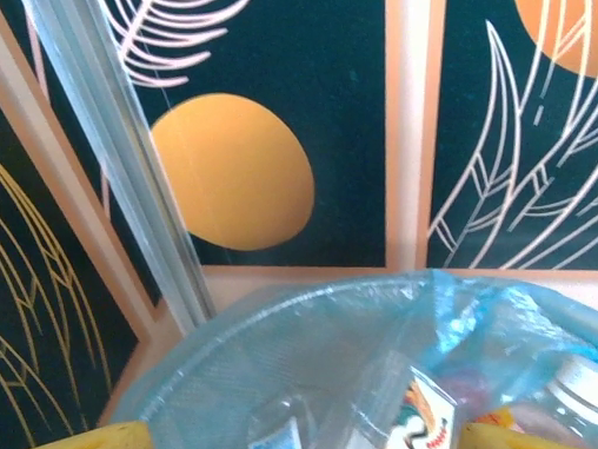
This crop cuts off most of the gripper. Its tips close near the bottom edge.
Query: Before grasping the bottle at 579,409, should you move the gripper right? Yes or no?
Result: yes
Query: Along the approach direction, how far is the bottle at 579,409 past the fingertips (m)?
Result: 0.093 meters
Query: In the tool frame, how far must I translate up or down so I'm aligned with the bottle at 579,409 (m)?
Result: down: 0.076 meters
